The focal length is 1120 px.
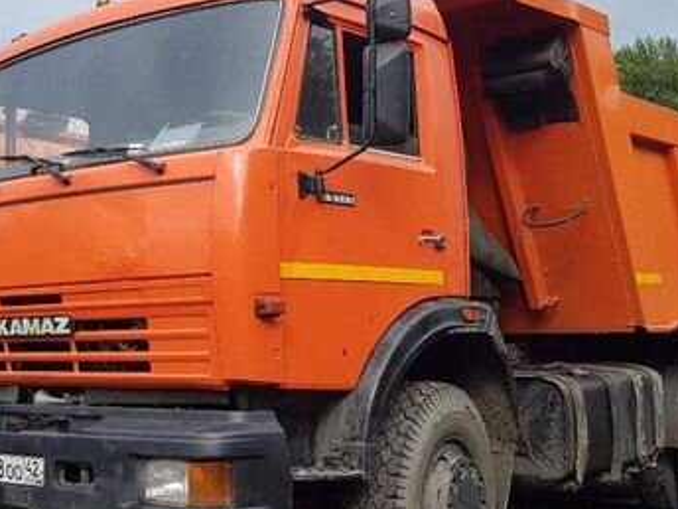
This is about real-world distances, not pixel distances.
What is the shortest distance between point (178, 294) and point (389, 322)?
3.19ft

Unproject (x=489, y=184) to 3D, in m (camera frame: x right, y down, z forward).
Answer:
(0.88, -0.40, 6.56)

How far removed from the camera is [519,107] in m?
6.42

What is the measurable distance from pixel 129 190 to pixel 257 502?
49.2 inches

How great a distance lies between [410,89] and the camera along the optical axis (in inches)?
194

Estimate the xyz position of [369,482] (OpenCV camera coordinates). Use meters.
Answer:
(0.12, 0.91, 4.45)

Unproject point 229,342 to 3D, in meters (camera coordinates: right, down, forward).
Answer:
(-0.39, 0.31, 3.95)

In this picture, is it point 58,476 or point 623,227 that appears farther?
point 623,227

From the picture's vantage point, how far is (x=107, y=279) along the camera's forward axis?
4.19 metres

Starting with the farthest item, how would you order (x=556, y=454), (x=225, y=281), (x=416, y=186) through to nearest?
(x=556, y=454), (x=416, y=186), (x=225, y=281)

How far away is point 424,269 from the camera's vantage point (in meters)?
4.86

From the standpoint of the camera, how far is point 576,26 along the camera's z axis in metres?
6.14

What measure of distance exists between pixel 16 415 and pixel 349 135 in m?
1.74

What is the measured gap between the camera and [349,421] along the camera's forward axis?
430 cm

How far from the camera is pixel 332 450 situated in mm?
4293

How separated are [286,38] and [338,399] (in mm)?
1422

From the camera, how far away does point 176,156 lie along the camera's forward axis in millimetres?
4196

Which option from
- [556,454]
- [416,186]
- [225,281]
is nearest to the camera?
[225,281]

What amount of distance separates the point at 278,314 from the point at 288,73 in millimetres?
963

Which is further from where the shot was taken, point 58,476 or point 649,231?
point 649,231

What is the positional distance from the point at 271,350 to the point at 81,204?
3.15ft

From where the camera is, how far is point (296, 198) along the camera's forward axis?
420 centimetres

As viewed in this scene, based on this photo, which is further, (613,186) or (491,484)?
(613,186)
